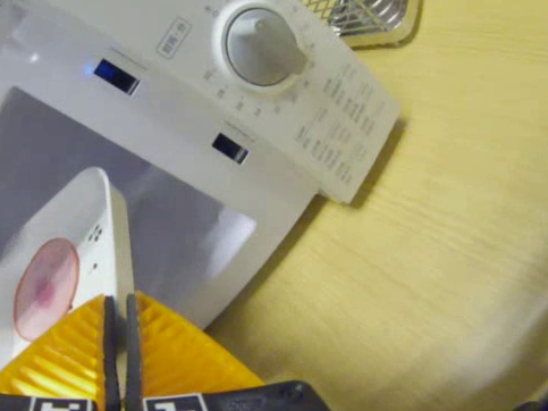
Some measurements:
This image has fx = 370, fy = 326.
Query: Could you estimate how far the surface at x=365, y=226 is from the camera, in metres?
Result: 0.245 m
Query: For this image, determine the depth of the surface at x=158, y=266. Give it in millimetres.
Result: 292 mm
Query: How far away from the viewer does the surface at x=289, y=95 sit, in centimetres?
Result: 18.2 cm
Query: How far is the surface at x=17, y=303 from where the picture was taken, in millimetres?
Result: 191 mm
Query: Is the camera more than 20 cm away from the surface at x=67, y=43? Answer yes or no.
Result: no
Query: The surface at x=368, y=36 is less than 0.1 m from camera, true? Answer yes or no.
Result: no
